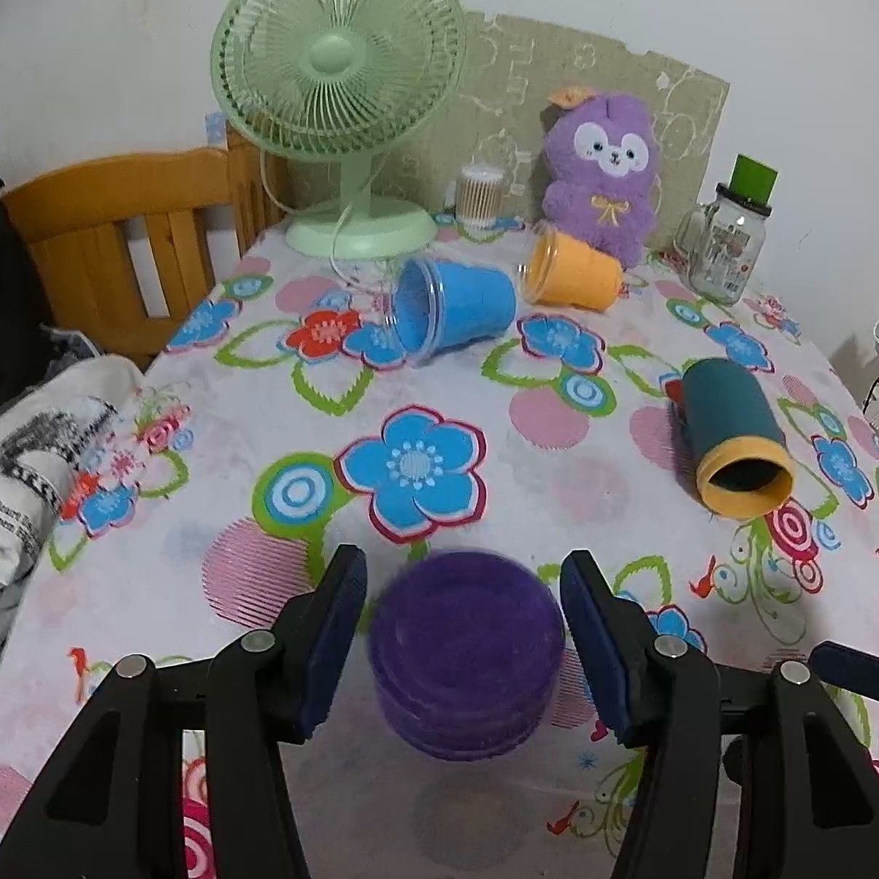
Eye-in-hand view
Toward the orange cup near column 566, row 271 in the image: is the green fan moved up or down?
1) down
2) up
1) down
Which vertical direction in the frame gets the blue cup near column 444, row 304 over to the green fan?
1) up
2) down
1) up
Imagine someone sliding the blue cup near column 444, row 304 over to the green fan. Right or left, in the image?
1) left
2) right
1) left
